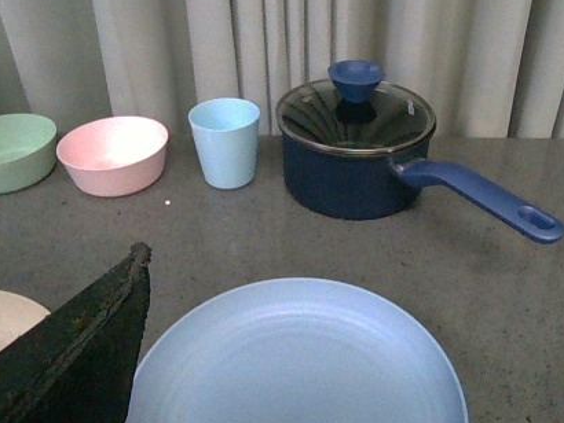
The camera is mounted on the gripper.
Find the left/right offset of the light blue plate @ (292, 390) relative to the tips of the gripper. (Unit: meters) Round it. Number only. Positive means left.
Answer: +0.03
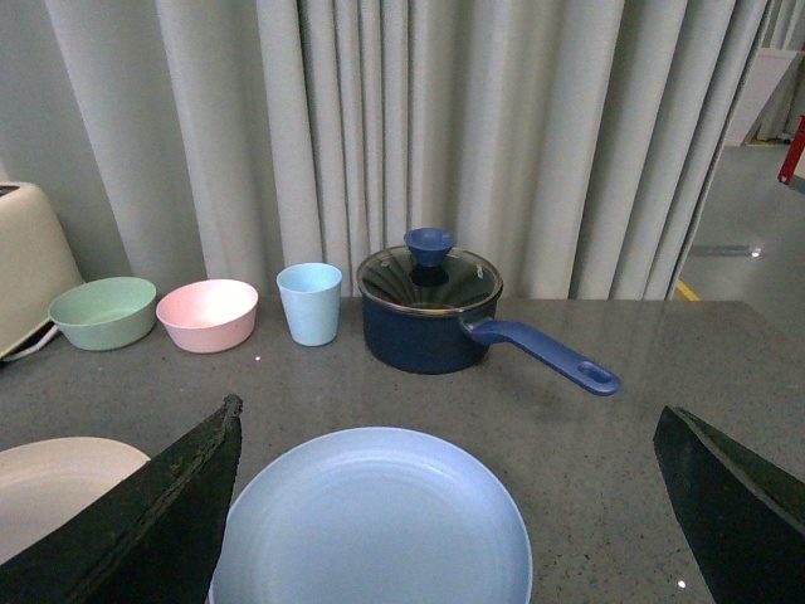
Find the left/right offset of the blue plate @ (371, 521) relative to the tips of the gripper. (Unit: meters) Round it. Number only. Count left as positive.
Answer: +0.03
